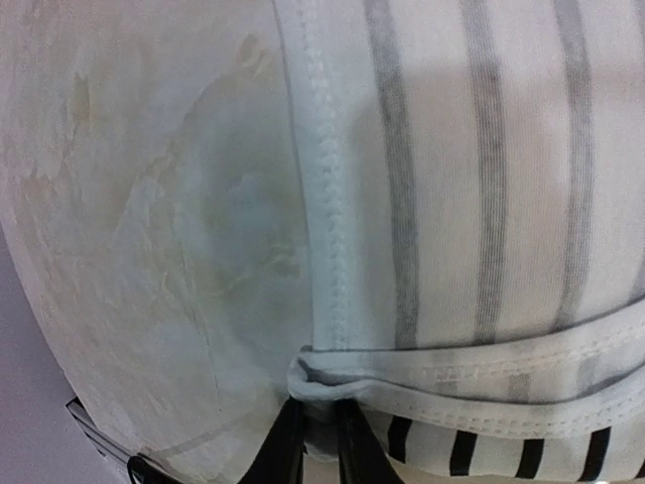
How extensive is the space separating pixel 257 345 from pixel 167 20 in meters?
0.097

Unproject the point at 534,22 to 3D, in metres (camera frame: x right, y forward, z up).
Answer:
(0.039, 0.045, 0.039)

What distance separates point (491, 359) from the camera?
67 mm

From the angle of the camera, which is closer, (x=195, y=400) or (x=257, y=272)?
(x=257, y=272)

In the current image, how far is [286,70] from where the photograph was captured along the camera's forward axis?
67 mm

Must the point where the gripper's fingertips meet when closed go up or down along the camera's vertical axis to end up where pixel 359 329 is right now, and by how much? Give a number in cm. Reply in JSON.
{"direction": "up", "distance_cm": 3.1}

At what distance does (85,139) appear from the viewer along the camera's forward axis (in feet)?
0.337

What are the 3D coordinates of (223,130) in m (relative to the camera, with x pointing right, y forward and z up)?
(-0.023, 0.078, 0.026)

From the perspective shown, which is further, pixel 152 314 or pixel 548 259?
pixel 152 314

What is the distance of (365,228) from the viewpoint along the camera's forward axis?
72 mm

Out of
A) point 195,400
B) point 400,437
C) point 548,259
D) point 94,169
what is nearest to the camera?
point 548,259

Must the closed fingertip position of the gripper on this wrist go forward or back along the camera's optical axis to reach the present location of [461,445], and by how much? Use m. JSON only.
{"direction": "back", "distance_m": 0.020}

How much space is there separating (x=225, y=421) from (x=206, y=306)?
61mm

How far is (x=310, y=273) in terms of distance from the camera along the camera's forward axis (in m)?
0.081

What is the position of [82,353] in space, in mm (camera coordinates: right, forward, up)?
(-152, 175, -74)

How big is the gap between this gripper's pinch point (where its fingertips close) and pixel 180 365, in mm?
63

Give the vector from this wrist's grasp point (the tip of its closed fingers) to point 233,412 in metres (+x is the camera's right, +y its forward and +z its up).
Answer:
(-0.034, 0.029, -0.017)

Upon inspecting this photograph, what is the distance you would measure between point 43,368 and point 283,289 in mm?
337

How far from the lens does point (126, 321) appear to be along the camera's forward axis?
5.10 inches

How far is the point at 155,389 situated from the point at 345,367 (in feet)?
0.371

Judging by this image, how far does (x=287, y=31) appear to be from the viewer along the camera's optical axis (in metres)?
0.064

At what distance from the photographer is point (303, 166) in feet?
0.239

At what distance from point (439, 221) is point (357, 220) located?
1.7 centimetres

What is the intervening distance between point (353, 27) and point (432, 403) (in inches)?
3.36

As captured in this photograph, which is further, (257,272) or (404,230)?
(257,272)

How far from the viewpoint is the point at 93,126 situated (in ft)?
0.323

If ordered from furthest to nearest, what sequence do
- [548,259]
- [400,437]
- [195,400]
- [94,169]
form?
[195,400] > [94,169] > [400,437] > [548,259]
